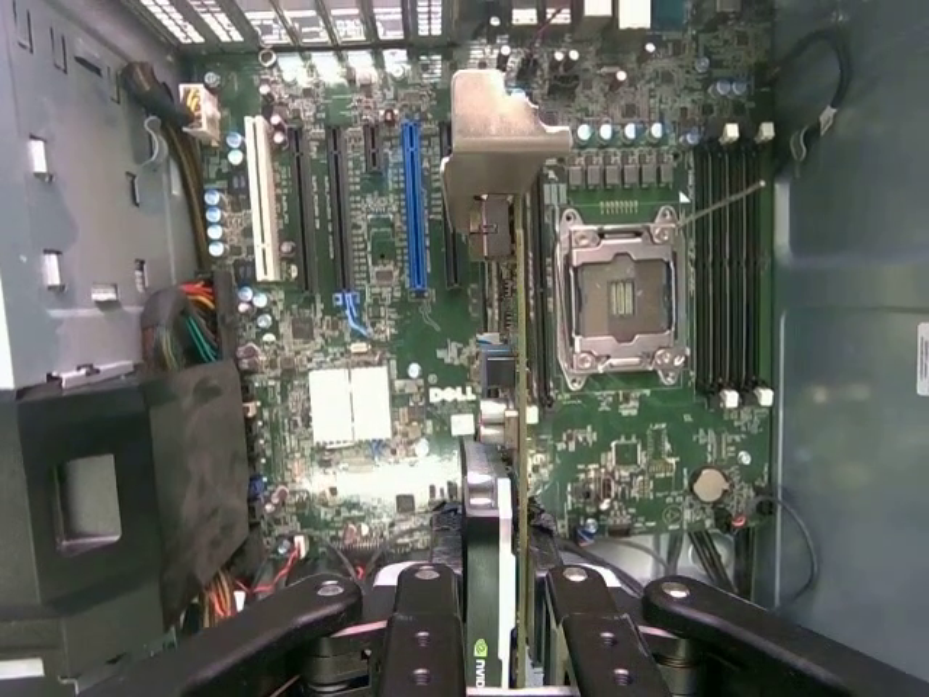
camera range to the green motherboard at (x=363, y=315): 32.3 cm
